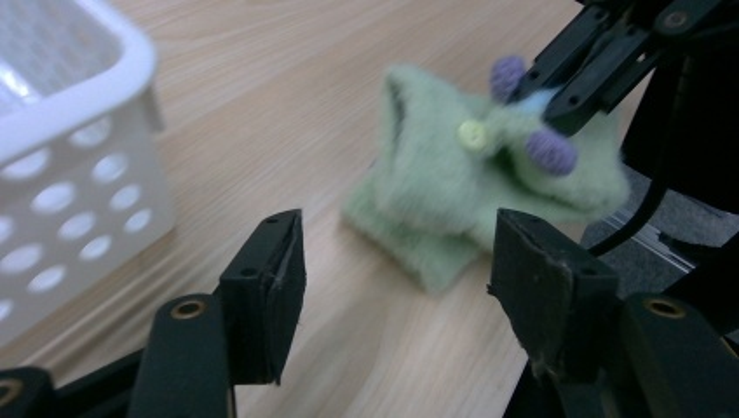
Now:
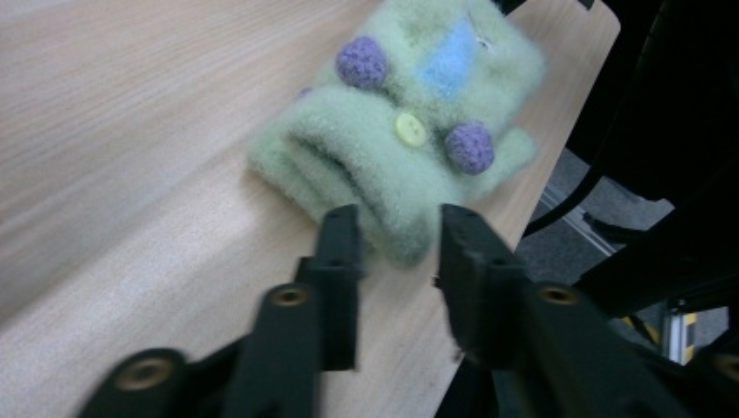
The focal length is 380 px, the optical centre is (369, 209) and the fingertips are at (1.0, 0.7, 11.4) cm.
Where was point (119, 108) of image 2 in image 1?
[248, 185]
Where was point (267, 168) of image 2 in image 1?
[358, 219]
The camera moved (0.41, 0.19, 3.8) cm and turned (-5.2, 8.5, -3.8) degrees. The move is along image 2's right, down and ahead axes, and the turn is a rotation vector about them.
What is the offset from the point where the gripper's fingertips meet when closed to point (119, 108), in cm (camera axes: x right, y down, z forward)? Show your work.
In image 1: (248, 185)
Lens distortion: small
Corrected for the turn = (248, 185) rotated by (5.2, -8.5, 3.8) degrees = (184, 137)
Parallax in x = 184 − 119 = 65 px
Pixels from centre = 184 − 369 = -185 px
Depth = (focal length × move right − pixels from centre × move ahead) / parallax = (380 × 0.41 − (-185) × 3.8) / 65 = (155.8 − (-703)) / 65 = 858.8 / 65 = 13.2 cm
Right of the camera = (x − centre x) × depth / focal length = (119 − 369) × 13.2 / 380 = -8.7 cm
Down from the camera = (y − centre y) × depth / focal length = (108 − 209) × 13.2 / 380 = -3.5 cm
From the fingertips = (right, down, depth) − fingertips = (-8.7, -3.5, 13.2) − (1.0, 0.7, 11.4) = (-9.7, -4.2, 1.8) cm
Between the fingers? no
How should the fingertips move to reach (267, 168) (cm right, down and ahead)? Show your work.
In image 1: (358, 219)
Lens distortion: small
Corrected for the turn = (358, 219) rotated by (5.2, -8.5, 3.8) degrees = (301, 182)
Parallax in x = 301 − 267 = 34 px
Pixels from centre = 301 − 369 = -68 px
Depth = (focal length × move right − pixels from centre × move ahead) / parallax = (380 × 0.41 − (-68) × 3.8) / 34 = (155.8 − (-258.4)) / 34 = 414.2 / 34 = 12.2 cm
Right of the camera = (x − centre x) × depth / focal length = (267 − 369) × 12.2 / 380 = -3.3 cm
Down from the camera = (y − centre y) × depth / focal length = (168 − 209) × 12.2 / 380 = -1.3 cm
From the fingertips = (right, down, depth) − fingertips = (-3.3, -1.3, 12.2) − (1.0, 0.7, 11.4) = (-4.3, -2.0, 0.8) cm
Between the fingers? maybe
